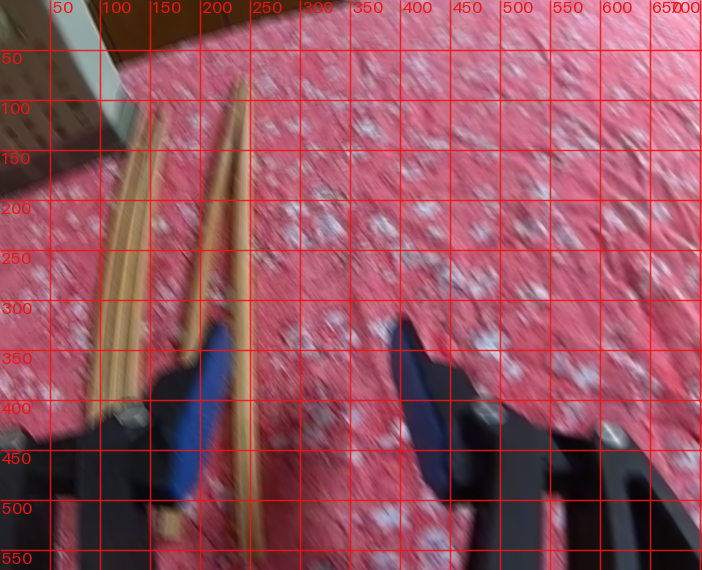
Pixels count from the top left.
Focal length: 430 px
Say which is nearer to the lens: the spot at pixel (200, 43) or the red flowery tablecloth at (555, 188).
the red flowery tablecloth at (555, 188)
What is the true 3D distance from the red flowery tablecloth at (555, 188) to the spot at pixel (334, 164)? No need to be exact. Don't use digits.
ten centimetres
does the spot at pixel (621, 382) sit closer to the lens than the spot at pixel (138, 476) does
no
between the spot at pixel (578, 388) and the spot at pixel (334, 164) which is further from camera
the spot at pixel (334, 164)
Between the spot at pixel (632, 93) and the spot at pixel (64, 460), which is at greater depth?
the spot at pixel (632, 93)
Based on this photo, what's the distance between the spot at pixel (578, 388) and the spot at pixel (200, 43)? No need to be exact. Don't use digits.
thirty-five centimetres
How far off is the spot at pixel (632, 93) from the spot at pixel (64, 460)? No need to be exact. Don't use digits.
thirty-one centimetres
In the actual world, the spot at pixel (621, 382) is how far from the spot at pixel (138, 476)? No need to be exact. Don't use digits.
fourteen centimetres
